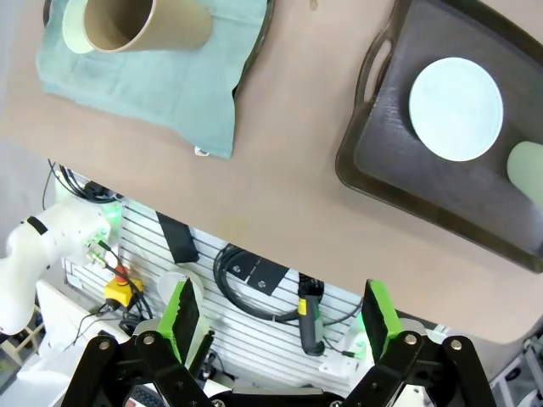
### Distance of pixel (517, 181) from the lens, in mm?
306

### Estimate, in the real 3D scene, the distance from pixel (335, 96) to pixel (71, 318). (Unit: mm)
979

### Could you estimate how far pixel (359, 27) is from the camera, in mm?
311

### Pixel (71, 318) is how far from the camera, in mm?
795

